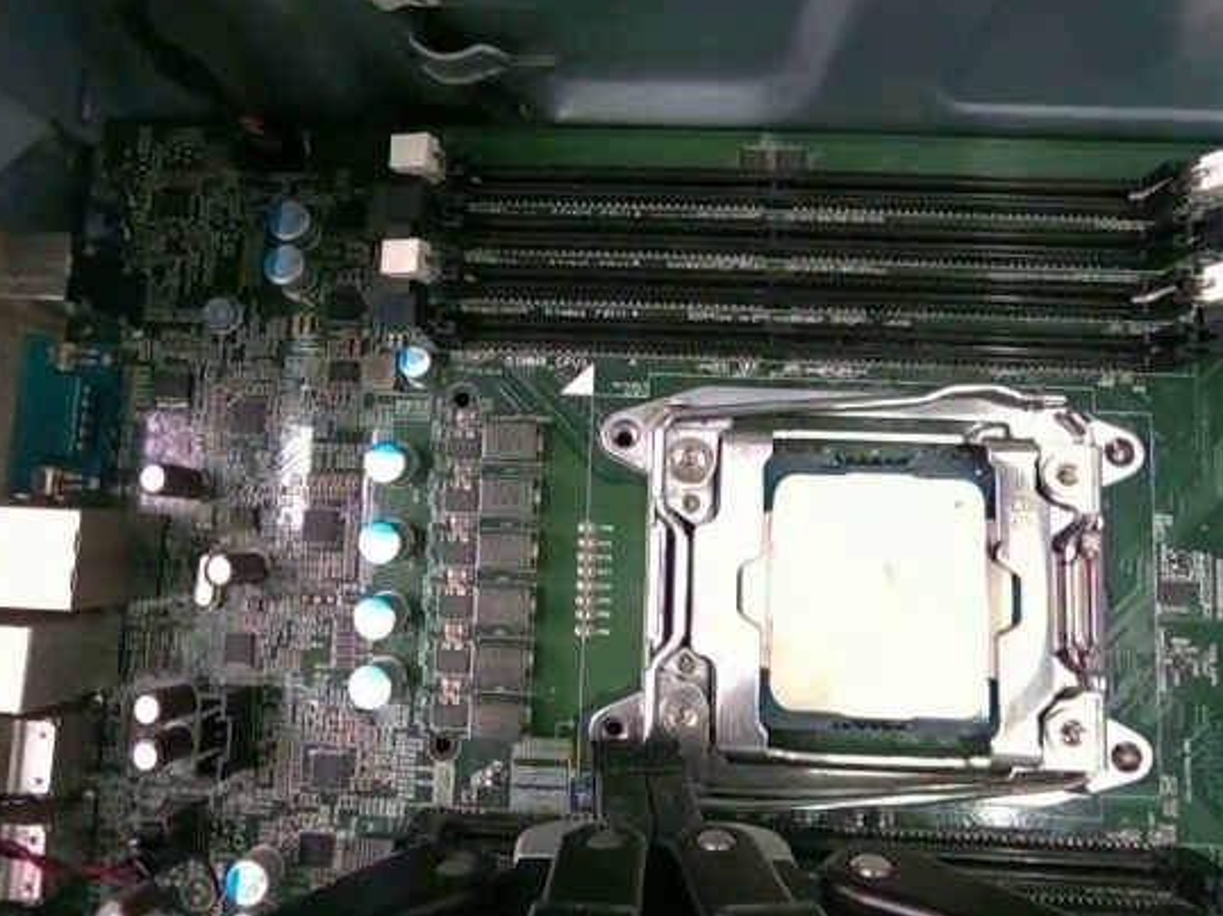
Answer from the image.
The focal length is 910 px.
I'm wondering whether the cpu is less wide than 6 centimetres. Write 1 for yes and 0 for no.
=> 1
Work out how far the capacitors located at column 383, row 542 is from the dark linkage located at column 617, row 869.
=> That's roughly 8.2 centimetres.
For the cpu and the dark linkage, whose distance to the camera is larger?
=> The cpu is more distant.
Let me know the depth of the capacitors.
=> It's roughly 16.6 centimetres from the lens.
